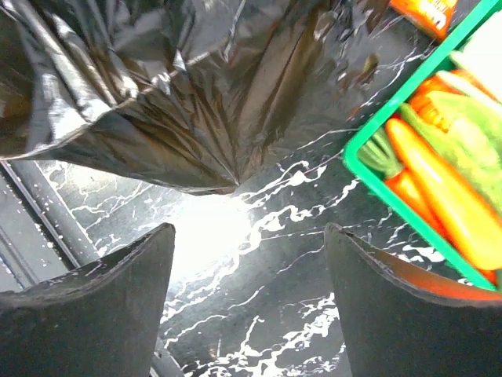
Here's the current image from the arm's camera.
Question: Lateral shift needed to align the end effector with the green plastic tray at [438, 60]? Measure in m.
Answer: The lateral shift required before the jaws line up with the green plastic tray at [438, 60] is 0.178 metres to the right.

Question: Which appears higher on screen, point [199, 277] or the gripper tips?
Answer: The gripper tips are higher in the picture.

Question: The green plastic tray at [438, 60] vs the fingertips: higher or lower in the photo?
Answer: In the photo, the green plastic tray at [438, 60] appears higher than the fingertips.

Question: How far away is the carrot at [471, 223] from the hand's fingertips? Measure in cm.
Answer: The separation between the fingertips and the carrot at [471, 223] measures 24.9 centimetres.

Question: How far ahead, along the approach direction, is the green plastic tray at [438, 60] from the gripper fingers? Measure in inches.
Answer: Measured along the approach axis, the fingertips are short of the green plastic tray at [438, 60] by 7.9 inches.

